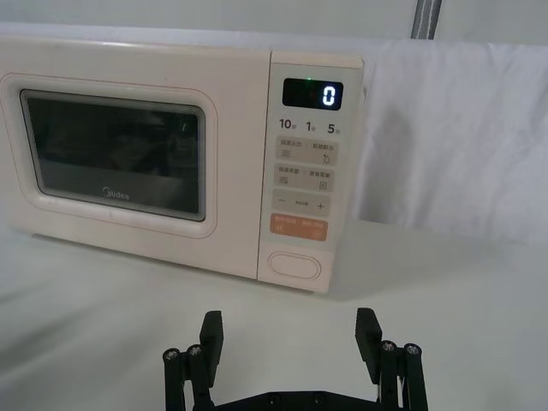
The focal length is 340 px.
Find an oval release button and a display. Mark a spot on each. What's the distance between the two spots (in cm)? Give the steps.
Oval release button: at (300, 265), depth ≈ 36.5 cm
Display: at (306, 93), depth ≈ 29.9 cm
Difference in the image plane ≈ 16.4 cm
Depth difference = 36.5 - 29.9 = 6.6 cm
Distance = √(difference in the image plane² + depth difference²) = √(16.4² + 6.6²) = 17.7 cm
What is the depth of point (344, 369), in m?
0.297
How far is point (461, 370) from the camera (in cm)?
30.5
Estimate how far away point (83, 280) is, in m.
0.380
